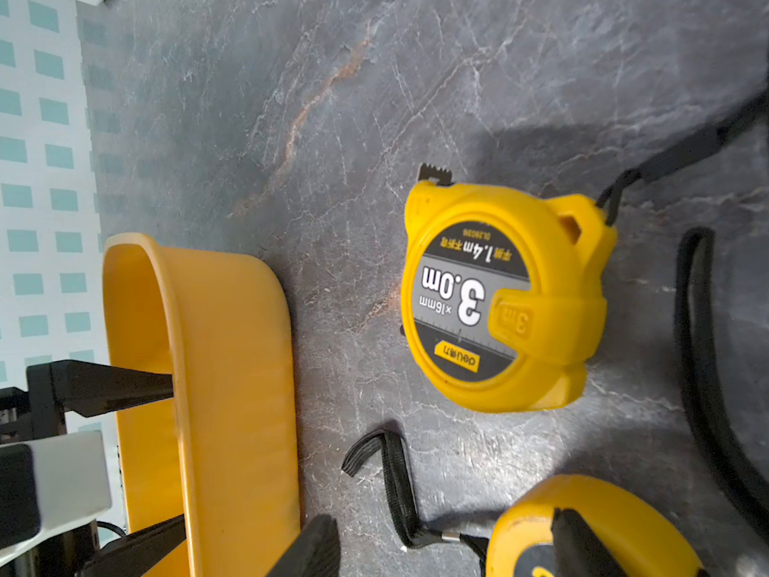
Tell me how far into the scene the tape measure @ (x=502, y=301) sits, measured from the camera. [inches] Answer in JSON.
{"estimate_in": 4}
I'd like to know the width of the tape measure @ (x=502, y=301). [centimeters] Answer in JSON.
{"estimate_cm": 6}
